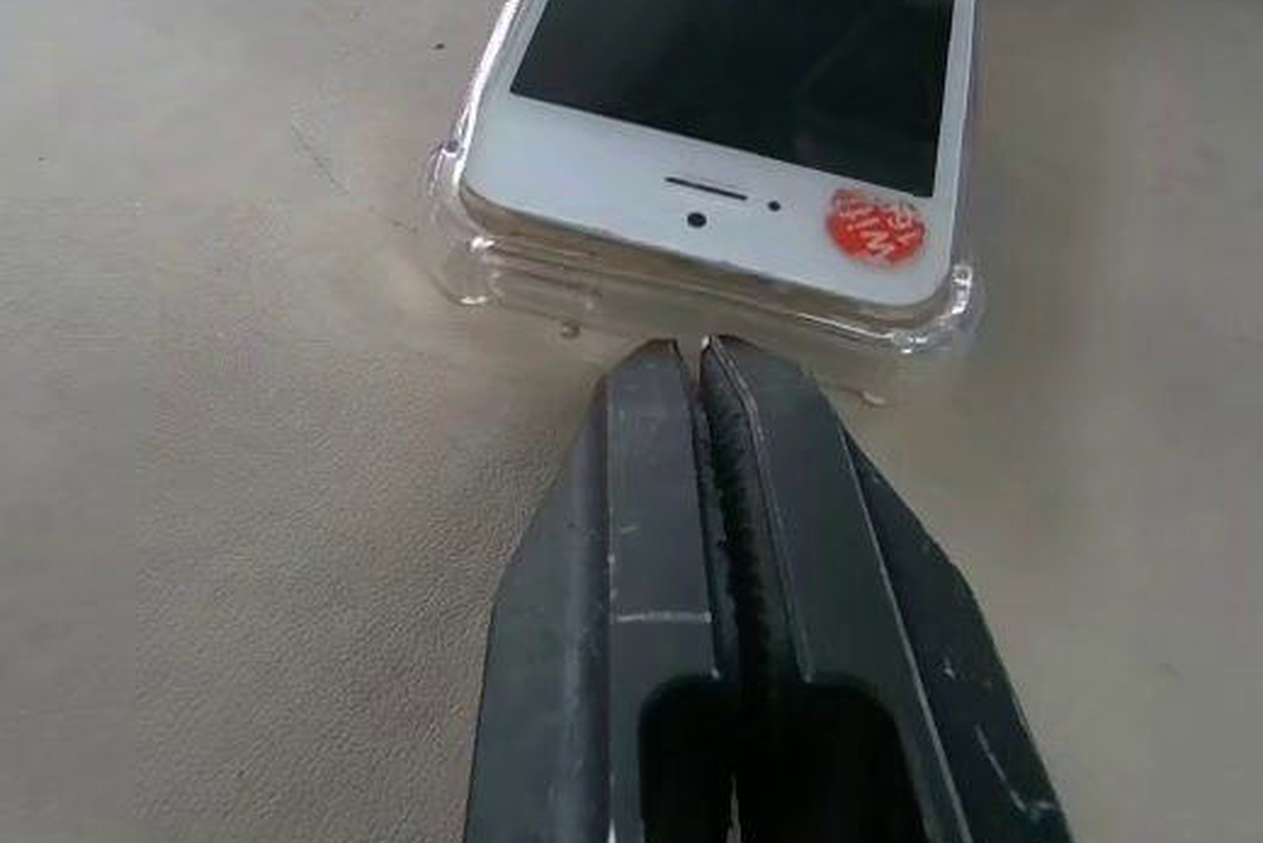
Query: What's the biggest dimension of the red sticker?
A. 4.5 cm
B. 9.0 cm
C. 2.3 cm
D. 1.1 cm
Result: D
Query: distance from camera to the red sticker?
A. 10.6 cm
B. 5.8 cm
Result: A
